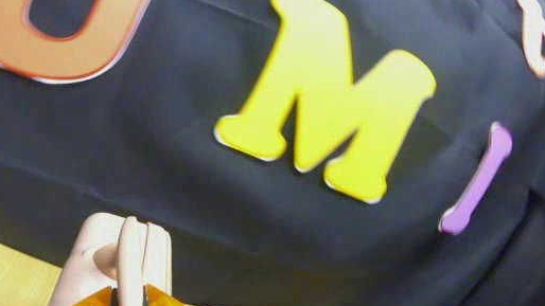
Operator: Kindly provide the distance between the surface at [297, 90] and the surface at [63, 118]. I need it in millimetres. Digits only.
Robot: 351
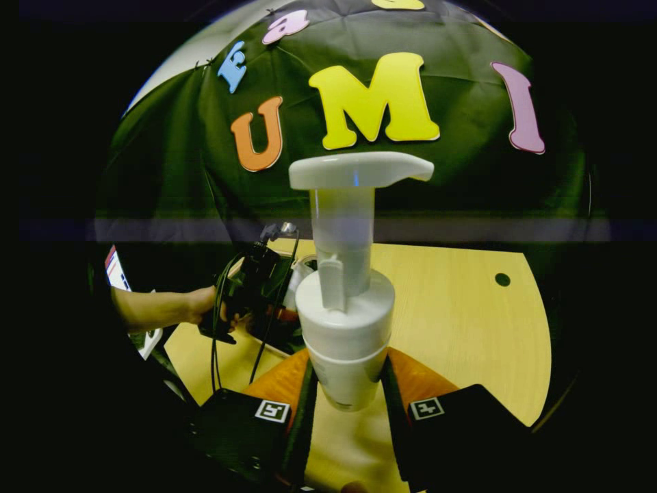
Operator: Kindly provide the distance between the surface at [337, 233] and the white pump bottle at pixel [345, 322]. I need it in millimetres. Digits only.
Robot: 37
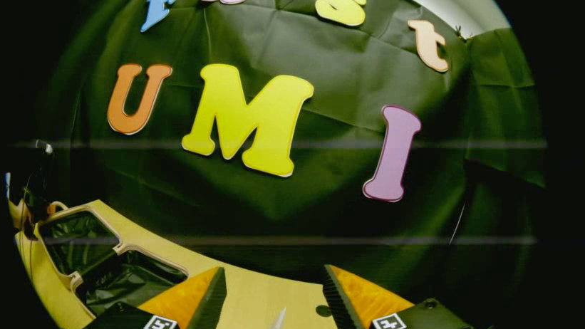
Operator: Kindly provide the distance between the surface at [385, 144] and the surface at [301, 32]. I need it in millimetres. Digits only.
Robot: 508
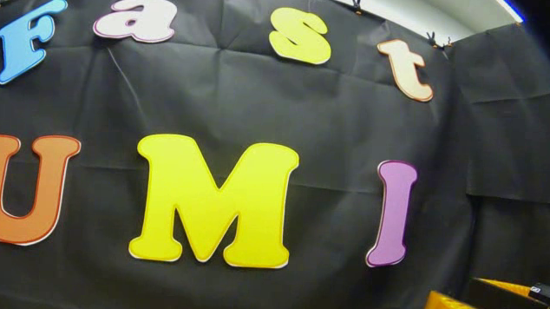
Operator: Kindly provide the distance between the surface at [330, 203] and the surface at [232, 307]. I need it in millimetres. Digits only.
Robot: 336
